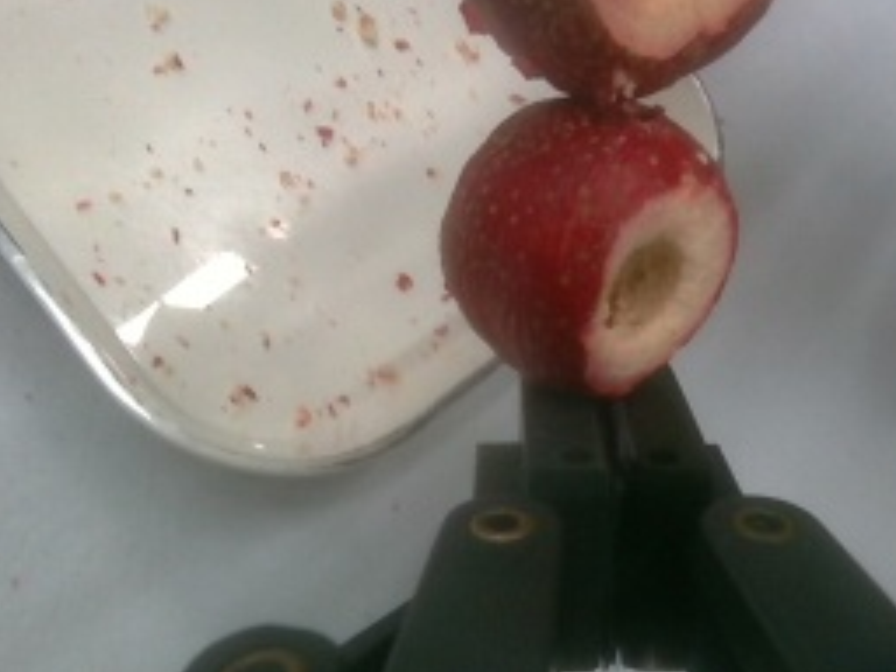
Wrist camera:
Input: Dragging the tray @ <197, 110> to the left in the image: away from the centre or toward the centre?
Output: away from the centre
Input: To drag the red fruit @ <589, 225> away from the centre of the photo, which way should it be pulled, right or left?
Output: right
